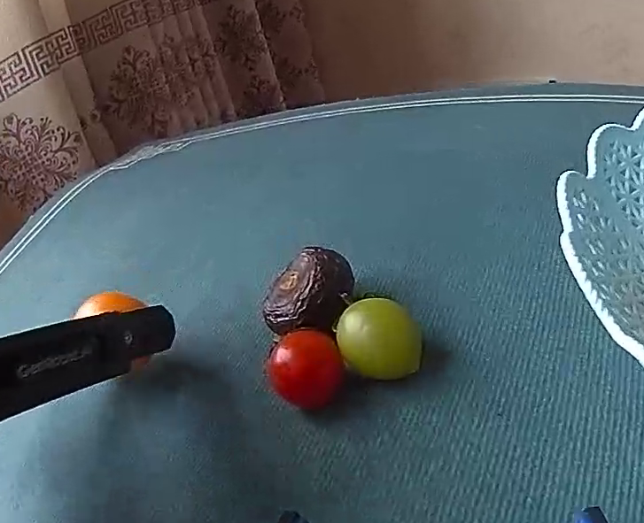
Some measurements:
Is the spot at [341, 250] more distant from the camera than 500 mm?
[a] Yes
[b] No
Answer:
b
Is the spot at [209, 335] more distant from the camera than 200 mm?
[a] No
[b] Yes
Answer:
b
Is the spot at [228, 291] more distant from the camera than 220 mm?
[a] No
[b] Yes
Answer:
b
